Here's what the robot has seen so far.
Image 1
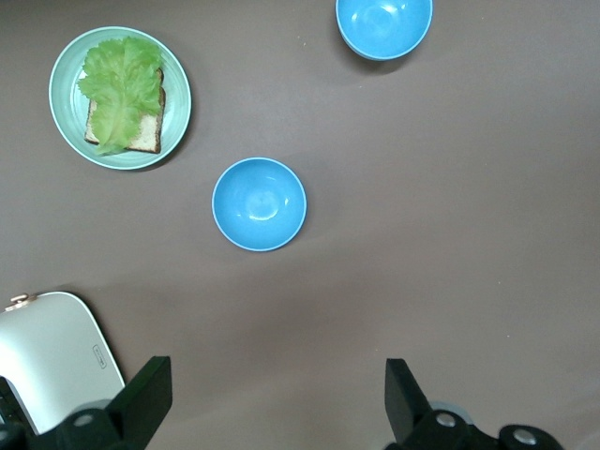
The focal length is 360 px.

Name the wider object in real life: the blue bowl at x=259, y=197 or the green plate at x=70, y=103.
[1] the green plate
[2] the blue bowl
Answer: [1] the green plate
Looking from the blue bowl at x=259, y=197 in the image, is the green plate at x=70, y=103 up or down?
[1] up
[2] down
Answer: [1] up
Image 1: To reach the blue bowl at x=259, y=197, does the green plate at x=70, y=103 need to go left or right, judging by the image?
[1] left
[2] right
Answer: [2] right
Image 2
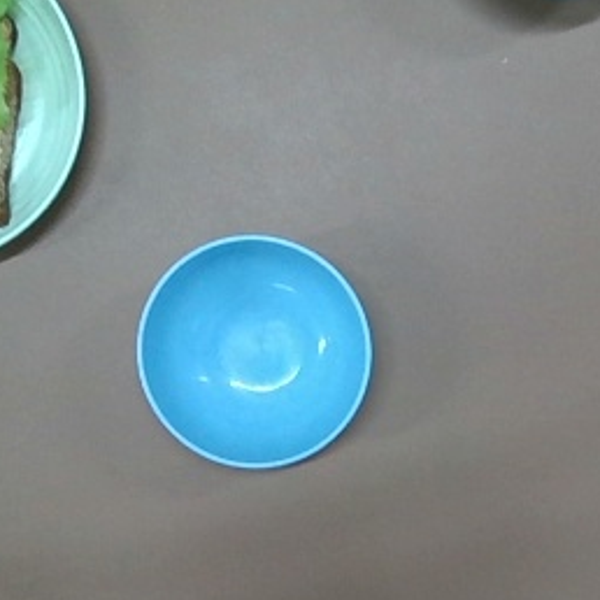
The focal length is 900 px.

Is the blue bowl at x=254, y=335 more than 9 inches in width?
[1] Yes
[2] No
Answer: [2] No
